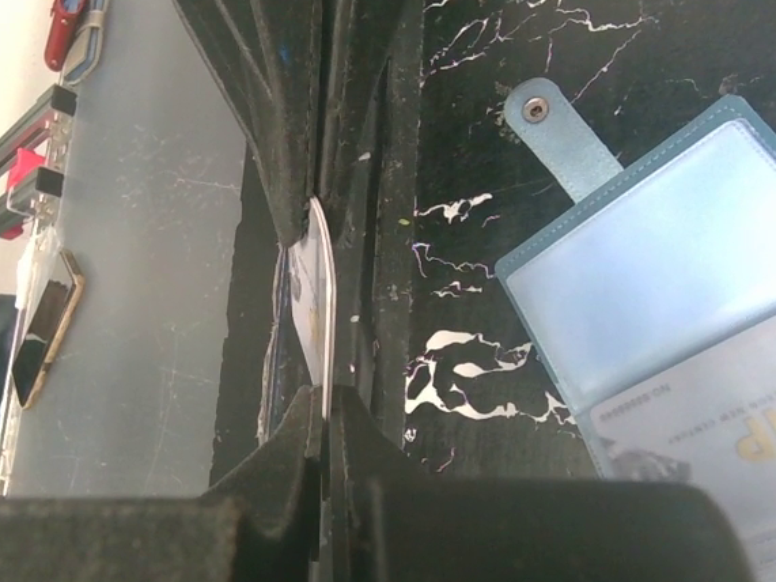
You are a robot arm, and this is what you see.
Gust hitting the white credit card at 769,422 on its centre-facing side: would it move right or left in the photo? right
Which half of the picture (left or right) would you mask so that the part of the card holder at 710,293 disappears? right
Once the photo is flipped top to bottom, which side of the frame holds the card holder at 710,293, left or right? right
